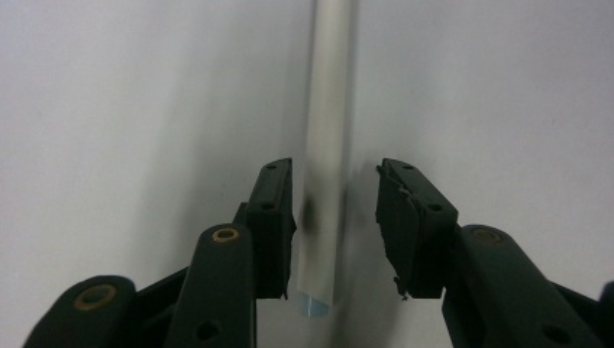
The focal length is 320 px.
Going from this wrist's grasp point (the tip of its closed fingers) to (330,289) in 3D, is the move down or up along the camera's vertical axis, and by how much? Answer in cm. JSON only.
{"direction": "down", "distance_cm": 2.9}

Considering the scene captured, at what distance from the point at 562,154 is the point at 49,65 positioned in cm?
21.0

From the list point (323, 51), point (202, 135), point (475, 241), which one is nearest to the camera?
point (475, 241)

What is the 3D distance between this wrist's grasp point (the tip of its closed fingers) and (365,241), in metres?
0.020

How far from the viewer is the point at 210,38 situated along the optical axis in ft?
0.426

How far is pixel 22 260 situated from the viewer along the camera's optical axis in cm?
13.1

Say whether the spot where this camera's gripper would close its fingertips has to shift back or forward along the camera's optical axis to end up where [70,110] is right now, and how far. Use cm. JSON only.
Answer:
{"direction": "forward", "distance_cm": 2.2}

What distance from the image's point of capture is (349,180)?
11.7 centimetres

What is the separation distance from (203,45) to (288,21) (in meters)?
0.037

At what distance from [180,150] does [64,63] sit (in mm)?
70

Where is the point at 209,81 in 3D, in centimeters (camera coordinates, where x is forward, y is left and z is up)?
(12.8, 4.0, 3.8)

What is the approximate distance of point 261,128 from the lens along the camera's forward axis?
123 millimetres

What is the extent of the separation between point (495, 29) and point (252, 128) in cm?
9.8

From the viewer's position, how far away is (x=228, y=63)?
0.128 m

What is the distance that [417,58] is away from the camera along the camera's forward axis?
11.8 cm

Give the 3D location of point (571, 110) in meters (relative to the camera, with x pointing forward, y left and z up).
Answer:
(0.109, -0.092, 0.022)

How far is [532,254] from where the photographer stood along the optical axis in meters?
0.106

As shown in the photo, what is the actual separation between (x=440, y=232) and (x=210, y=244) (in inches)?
1.95

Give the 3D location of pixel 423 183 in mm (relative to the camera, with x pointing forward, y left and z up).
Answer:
(80, -30, -2)

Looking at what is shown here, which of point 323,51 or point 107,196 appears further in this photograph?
point 107,196

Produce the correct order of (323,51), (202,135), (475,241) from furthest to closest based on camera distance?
1. (202,135)
2. (323,51)
3. (475,241)

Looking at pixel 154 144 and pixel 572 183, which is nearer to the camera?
pixel 572 183

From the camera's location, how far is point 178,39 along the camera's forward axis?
0.132m

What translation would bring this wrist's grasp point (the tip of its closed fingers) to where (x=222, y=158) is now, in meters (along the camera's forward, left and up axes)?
(0.011, 0.043, 0.014)

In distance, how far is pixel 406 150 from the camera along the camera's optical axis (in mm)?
115

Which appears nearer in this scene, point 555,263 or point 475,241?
point 475,241

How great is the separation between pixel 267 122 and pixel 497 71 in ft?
0.285
